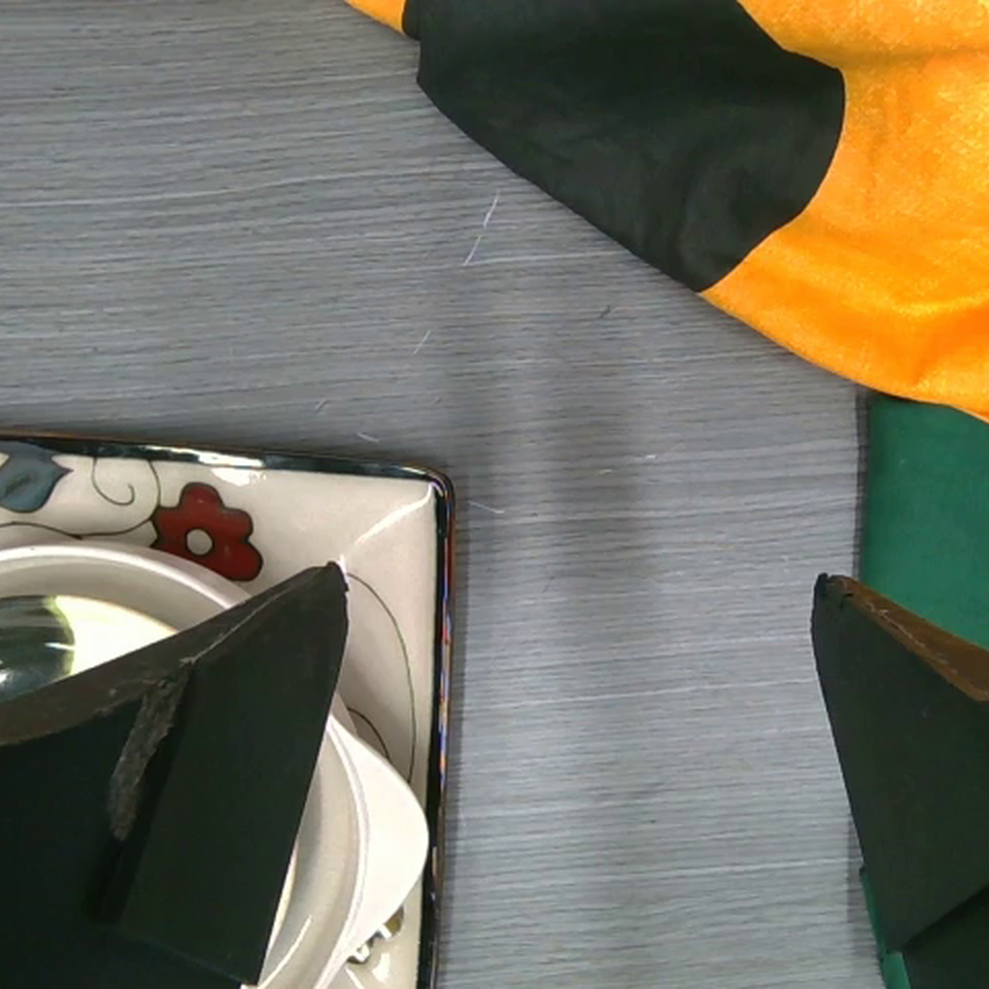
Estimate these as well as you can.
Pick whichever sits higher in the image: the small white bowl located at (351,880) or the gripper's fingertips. the gripper's fingertips
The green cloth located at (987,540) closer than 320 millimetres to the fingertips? yes
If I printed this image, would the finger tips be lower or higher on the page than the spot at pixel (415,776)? higher
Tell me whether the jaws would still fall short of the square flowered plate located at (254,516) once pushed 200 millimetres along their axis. no
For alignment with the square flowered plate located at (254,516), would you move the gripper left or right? left
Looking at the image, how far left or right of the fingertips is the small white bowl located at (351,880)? 70 millimetres to the left
